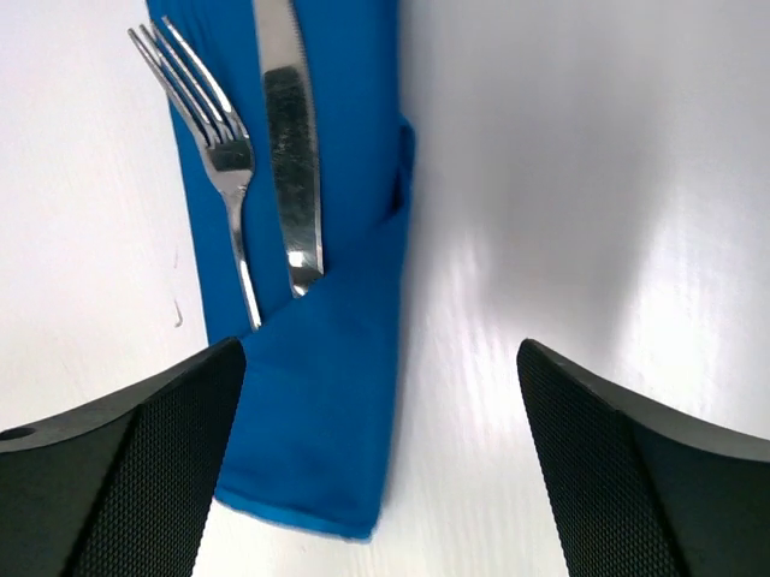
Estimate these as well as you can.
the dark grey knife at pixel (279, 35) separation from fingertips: 5.1 inches.
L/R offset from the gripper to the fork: Left by 2.7 inches.
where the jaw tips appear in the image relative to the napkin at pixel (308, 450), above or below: Above.
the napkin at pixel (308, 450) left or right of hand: Left.
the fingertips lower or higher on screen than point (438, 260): Lower.
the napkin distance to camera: 8.9 inches.
